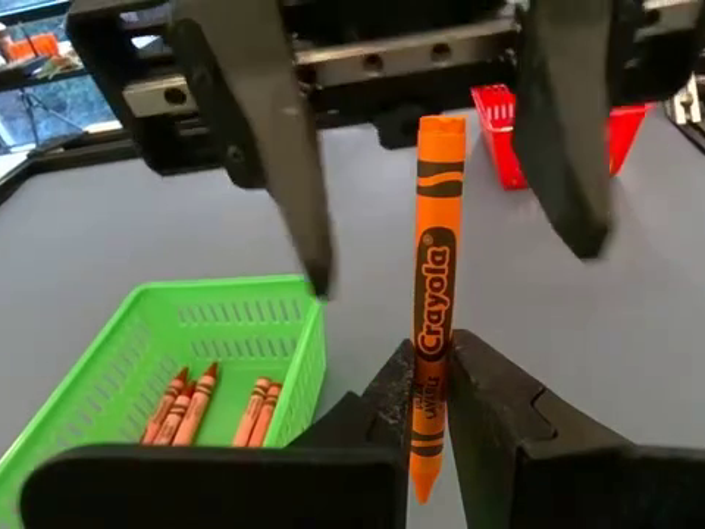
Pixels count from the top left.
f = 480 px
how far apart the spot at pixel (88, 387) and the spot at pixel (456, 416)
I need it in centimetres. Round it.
roughly 20 cm
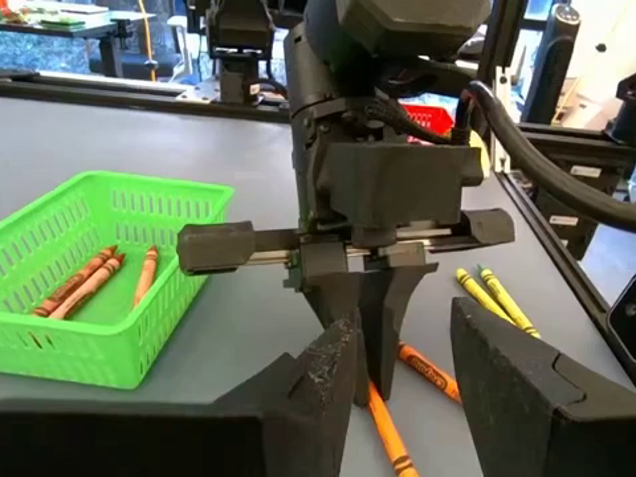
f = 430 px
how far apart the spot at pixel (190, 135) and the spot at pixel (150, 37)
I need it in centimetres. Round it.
roughly 209 cm
